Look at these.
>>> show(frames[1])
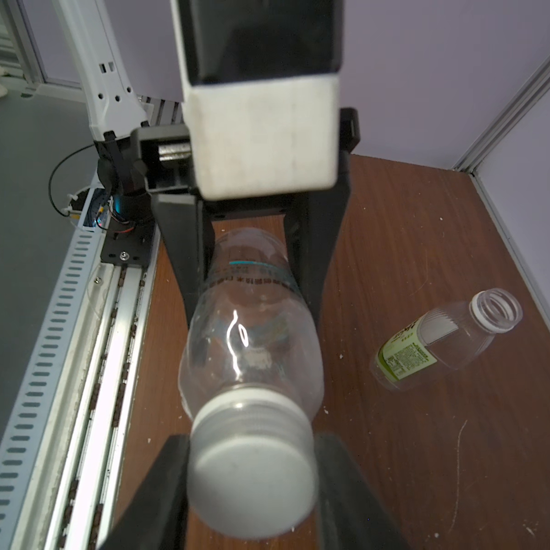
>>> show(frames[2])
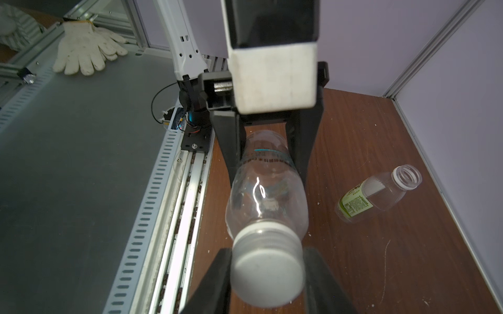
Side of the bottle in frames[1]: right.
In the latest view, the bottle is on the right.
